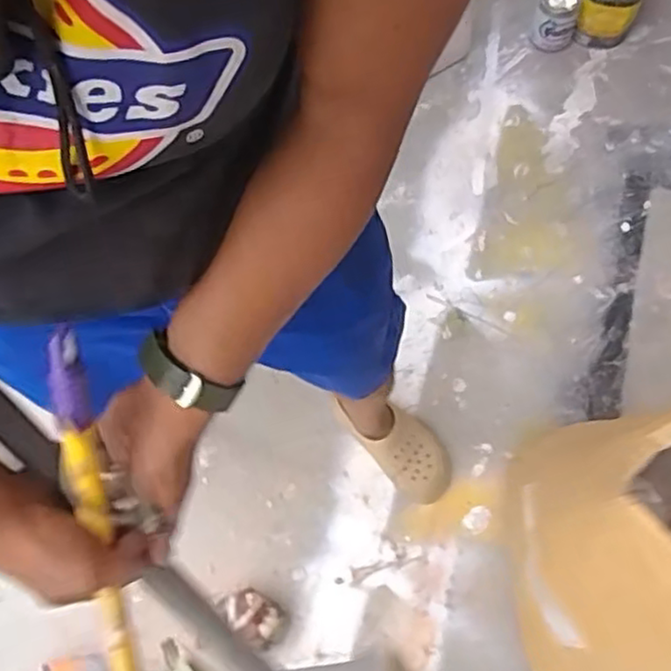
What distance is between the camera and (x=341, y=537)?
127.3 cm

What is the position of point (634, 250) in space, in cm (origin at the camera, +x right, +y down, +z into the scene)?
(65.5, -18.4, 140.6)

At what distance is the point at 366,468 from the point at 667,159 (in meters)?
0.97

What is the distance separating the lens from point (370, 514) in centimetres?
128.0

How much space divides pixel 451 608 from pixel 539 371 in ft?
1.52

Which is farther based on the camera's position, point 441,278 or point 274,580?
point 441,278

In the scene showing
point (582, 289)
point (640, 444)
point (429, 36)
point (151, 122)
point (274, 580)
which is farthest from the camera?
point (582, 289)

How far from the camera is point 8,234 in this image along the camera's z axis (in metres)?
0.34

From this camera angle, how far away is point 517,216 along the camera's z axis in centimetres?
145.0

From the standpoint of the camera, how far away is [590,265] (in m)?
1.42

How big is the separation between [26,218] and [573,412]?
1150 mm

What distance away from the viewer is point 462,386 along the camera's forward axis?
52.46 inches

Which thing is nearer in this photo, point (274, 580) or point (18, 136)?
point (18, 136)

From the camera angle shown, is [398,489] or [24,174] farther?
[398,489]

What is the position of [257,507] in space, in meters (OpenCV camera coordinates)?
(-0.140, 0.316, 1.301)

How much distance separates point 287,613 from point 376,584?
16.0 centimetres

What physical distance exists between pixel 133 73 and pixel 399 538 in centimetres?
111.7

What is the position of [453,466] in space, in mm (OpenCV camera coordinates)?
(224, 243, 1269)

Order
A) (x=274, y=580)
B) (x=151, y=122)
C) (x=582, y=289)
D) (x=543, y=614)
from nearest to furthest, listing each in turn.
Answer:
(x=151, y=122) < (x=543, y=614) < (x=274, y=580) < (x=582, y=289)

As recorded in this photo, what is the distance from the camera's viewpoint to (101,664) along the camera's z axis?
1.21 metres

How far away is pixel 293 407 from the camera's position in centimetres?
134.1

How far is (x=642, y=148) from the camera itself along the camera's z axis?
4.798 feet

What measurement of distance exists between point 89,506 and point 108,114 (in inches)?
11.63
